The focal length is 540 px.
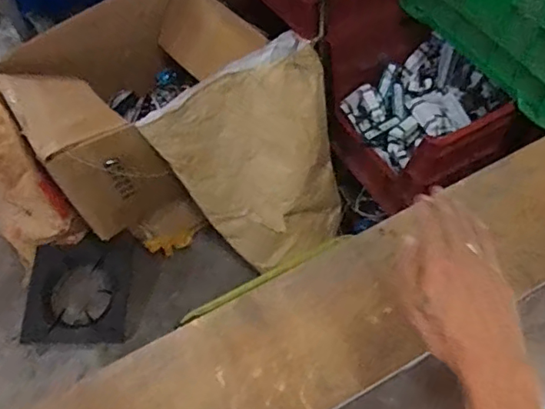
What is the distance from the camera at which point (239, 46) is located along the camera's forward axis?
1417 millimetres

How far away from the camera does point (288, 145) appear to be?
126.0 cm

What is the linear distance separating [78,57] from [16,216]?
502mm

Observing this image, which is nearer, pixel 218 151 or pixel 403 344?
pixel 403 344

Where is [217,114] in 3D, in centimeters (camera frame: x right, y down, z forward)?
(-12.7, -20.6, 122.6)

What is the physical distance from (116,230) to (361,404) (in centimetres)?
101.5

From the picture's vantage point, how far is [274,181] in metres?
1.308

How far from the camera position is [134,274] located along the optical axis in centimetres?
157.3

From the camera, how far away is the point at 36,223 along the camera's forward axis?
154.8cm

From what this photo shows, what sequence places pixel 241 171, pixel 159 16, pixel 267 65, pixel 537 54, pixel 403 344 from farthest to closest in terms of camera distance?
1. pixel 159 16
2. pixel 241 171
3. pixel 267 65
4. pixel 537 54
5. pixel 403 344

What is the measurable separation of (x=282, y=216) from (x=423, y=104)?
434 millimetres

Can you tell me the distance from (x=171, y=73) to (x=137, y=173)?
0.439 meters

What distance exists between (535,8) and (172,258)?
1.119 meters

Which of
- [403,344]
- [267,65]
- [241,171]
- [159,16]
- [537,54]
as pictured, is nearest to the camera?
[403,344]

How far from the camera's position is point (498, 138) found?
107.9 centimetres

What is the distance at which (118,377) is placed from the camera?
68.6 cm

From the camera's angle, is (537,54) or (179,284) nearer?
(537,54)

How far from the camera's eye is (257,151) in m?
1.278

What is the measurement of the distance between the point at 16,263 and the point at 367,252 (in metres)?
1.254

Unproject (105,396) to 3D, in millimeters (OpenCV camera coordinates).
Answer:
(-208, 239, 673)

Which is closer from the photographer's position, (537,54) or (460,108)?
(537,54)

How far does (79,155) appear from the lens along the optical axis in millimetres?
1164

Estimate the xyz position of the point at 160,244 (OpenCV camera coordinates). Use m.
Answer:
(-0.328, 0.115, 1.567)
